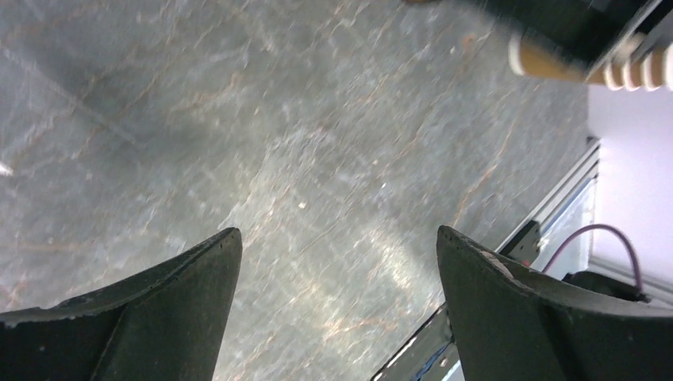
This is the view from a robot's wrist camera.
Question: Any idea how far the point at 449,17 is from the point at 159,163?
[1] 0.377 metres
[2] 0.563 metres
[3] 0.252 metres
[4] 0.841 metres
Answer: 3

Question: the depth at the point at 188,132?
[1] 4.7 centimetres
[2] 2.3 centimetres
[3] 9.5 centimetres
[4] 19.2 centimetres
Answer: 4

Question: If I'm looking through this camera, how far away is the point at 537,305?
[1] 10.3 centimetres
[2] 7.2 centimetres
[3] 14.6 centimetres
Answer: 2

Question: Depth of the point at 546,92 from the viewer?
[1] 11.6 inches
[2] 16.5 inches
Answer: 2

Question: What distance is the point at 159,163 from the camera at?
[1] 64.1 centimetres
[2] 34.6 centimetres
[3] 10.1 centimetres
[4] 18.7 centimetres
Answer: 4

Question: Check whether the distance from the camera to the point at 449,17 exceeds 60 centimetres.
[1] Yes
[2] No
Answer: 2

